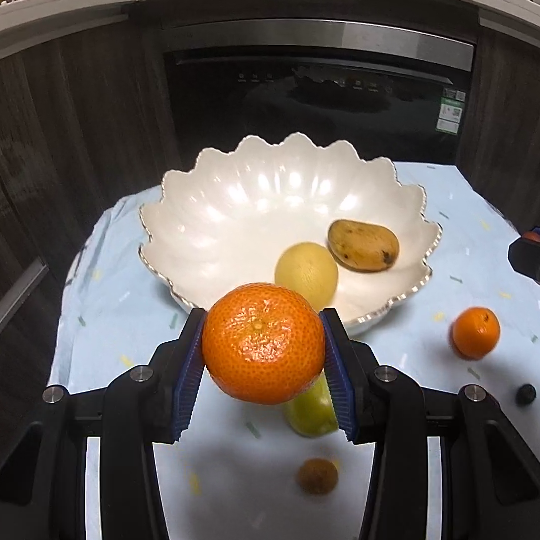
Of the two, the white scalloped bowl and the large orange mandarin, the one nearest the camera is the large orange mandarin.
The width across the large orange mandarin works out to 0.041 m.
The camera's distance to the pale blue tablecloth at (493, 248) comes out to 0.305 m.
Of the small brown fruit and the oven, the camera is farther from the oven.
